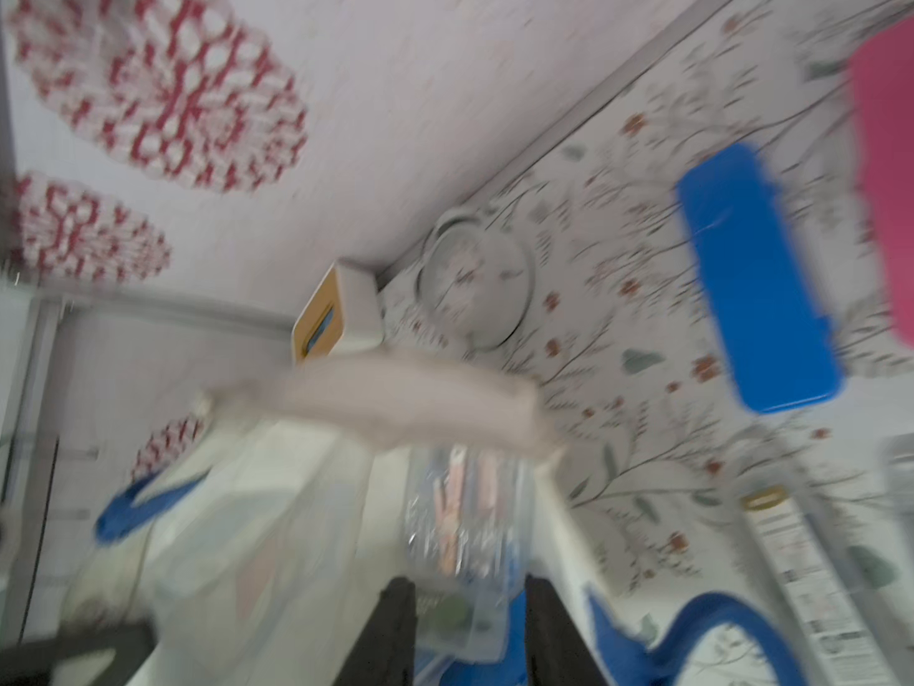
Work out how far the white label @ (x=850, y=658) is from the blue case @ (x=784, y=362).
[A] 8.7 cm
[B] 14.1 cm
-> B
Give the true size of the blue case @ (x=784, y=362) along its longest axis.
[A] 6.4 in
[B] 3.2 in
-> A
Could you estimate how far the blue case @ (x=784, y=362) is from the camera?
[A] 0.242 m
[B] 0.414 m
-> A
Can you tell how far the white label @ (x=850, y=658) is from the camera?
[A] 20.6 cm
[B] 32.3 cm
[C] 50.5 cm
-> A
